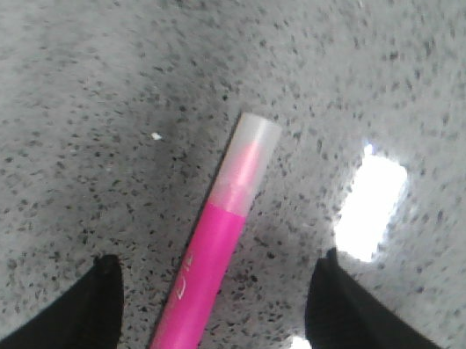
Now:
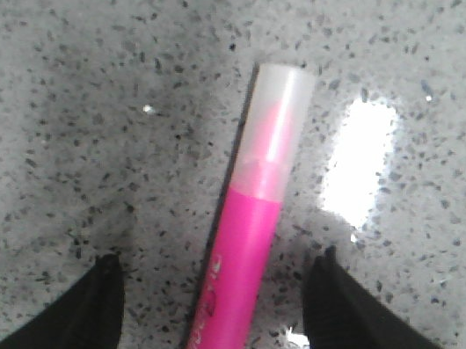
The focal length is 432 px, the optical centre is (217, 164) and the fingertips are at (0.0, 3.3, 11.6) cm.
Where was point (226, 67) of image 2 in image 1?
[218, 111]
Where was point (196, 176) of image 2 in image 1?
[184, 190]
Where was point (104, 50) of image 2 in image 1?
[130, 89]
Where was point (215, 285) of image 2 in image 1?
[187, 277]
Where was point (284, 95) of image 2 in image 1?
[256, 138]
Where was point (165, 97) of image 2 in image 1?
[169, 128]
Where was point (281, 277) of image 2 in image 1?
[241, 278]
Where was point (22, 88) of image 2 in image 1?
[64, 108]
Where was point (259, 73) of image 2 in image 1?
[240, 119]
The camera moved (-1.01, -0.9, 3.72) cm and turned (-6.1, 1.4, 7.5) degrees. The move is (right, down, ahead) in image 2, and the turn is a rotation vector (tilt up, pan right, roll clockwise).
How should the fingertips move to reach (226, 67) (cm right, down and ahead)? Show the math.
Same point in image 1: (218, 111)
Lens distortion: small
Corrected for the turn = (218, 111) rotated by (6.1, -1.4, -7.5) degrees = (197, 65)
Parallax in x = 197 - 226 = -29 px
Pixels from centre = 197 - 217 = -20 px
Depth = (focal length * move right - pixels from centre * move ahead) / parallax = (432 * (-1.01) - (-20) * 3.72) / (-29) = (-436.32 - (-74.4)) / (-29) = -361.92 / (-29) = 12.5 cm
Right of the camera = (x - centre x) * depth / focal length = (226 - 217) * 12.5 / 432 = 0.3 cm
Down from the camera = (y - centre y) * depth / focal length = (67 - 164) * 12.5 / 432 = -2.8 cm
Offset = (right, down, depth) - fingertips = (0.3, -2.8, 12.5) - (0.0, 3.3, 11.6) = (0.3, -6.1, 0.9) cm
Would closing now pinch that exact spot? no
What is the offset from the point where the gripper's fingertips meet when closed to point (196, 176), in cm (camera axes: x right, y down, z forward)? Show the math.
Same point in image 1: (184, 190)
Lens distortion: small
Corrected for the turn = (184, 190) rotated by (6.1, -1.4, -7.5) degrees = (174, 149)
Parallax in y = 149 - 176 = -27 px
Pixels from centre = 149 - 164 = -15 px
Depth = (focal length * move down - pixels from centre * move ahead) / parallax = (432 * (-0.9) - (-15) * 3.72) / (-27) = (-388.8 - (-55.8)) / (-27) = -333 / (-27) = 12.3 cm
Right of the camera = (x - centre x) * depth / focal length = (196 - 217) * 12.3 / 432 = -0.6 cm
Down from the camera = (y - centre y) * depth / focal length = (176 - 164) * 12.3 / 432 = 0.3 cm
Offset = (right, down, depth) - fingertips = (-0.6, 0.3, 12.3) - (0.0, 3.3, 11.6) = (-0.6, -3.0, 0.7) cm
Would closing now pinch that exact spot? no
